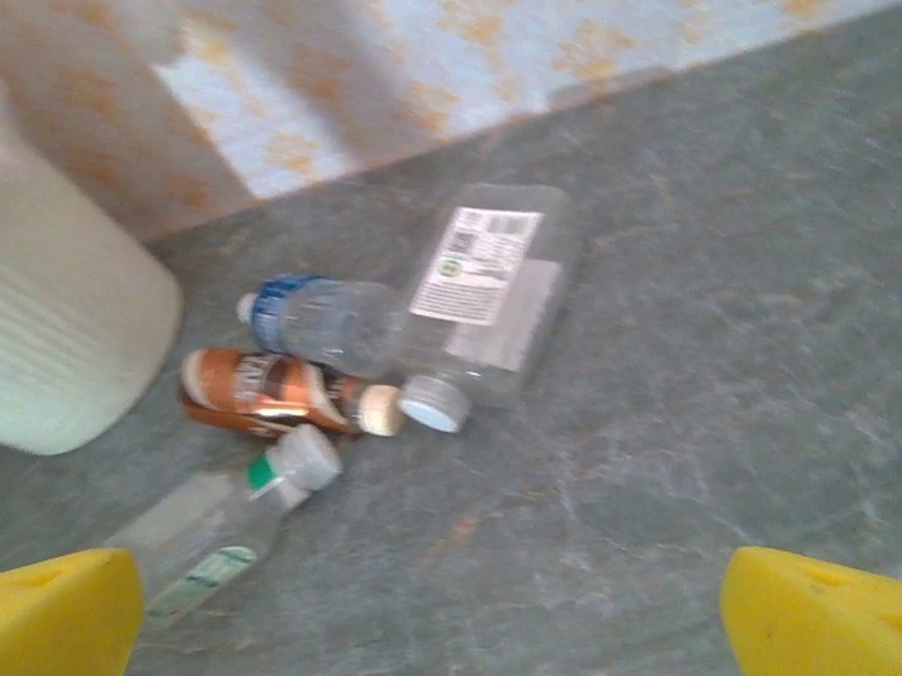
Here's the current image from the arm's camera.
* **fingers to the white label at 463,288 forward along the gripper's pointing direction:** 27.3 cm.
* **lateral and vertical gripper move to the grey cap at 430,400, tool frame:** Right 0.1 cm, down 10.1 cm.
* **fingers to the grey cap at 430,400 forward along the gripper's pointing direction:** 22.7 cm.
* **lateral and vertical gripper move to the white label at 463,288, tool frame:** Right 2.1 cm, down 4.8 cm.
